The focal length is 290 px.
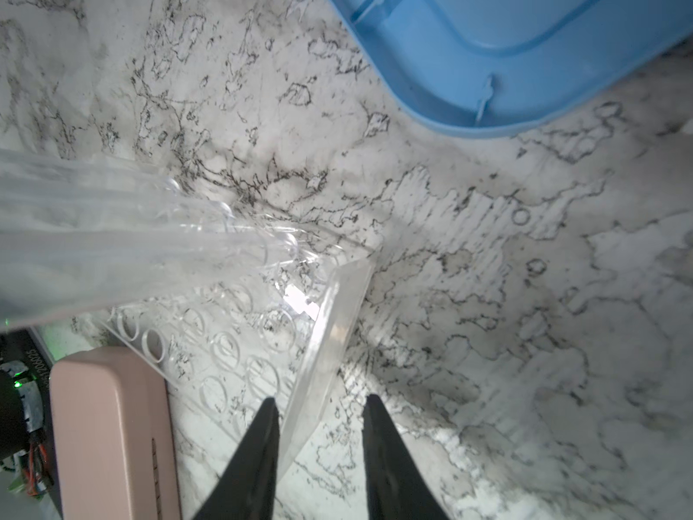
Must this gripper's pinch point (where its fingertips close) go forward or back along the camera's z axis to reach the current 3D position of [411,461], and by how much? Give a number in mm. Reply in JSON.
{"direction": "back", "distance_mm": 25}

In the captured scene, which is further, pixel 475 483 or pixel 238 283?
pixel 238 283

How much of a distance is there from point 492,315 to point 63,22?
312 millimetres

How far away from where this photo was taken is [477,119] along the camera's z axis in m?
0.094

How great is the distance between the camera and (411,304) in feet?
0.378

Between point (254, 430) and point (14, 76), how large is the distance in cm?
33.8

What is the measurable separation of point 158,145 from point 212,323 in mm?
101

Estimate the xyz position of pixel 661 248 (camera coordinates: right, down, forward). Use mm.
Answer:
(87, -3, 91)

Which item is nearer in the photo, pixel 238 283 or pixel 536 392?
pixel 536 392

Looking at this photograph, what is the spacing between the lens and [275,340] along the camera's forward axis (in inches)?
5.44

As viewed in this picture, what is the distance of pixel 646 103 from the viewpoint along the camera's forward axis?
8.9 centimetres

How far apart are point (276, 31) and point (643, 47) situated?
0.124 meters

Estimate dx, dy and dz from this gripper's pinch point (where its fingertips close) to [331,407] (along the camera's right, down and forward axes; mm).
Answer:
(4, 14, 35)

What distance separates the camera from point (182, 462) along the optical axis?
0.168m

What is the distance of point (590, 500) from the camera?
10.2 cm

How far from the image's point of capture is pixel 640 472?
0.319 feet

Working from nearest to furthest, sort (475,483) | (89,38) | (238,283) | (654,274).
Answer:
1. (654,274)
2. (475,483)
3. (238,283)
4. (89,38)

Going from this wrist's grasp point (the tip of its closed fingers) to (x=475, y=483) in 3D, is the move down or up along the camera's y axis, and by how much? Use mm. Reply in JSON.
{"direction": "down", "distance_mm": 28}

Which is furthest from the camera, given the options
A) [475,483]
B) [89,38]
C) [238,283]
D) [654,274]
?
[89,38]

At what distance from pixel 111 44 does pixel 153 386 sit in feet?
0.649

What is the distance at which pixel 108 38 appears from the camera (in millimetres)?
164

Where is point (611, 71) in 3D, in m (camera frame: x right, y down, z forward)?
(0.070, -0.047, 0.084)

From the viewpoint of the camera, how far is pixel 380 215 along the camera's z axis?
11.6 cm

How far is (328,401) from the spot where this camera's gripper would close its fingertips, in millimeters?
37

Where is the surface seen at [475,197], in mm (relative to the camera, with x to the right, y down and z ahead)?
(44, -20, 105)

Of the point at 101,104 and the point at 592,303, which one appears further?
the point at 101,104

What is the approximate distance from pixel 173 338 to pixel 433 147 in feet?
0.543
